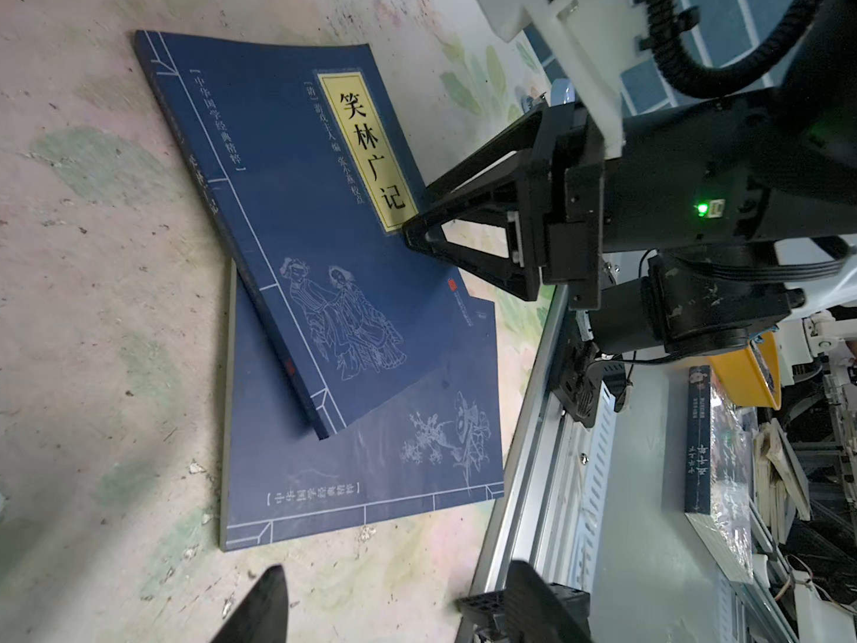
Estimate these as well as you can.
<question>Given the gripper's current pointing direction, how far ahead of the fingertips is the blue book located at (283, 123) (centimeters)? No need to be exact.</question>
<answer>18 centimeters</answer>
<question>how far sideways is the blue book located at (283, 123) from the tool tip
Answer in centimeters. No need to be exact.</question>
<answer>6 centimeters left</answer>
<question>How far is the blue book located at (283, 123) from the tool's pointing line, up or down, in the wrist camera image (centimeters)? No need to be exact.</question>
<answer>9 centimeters up</answer>
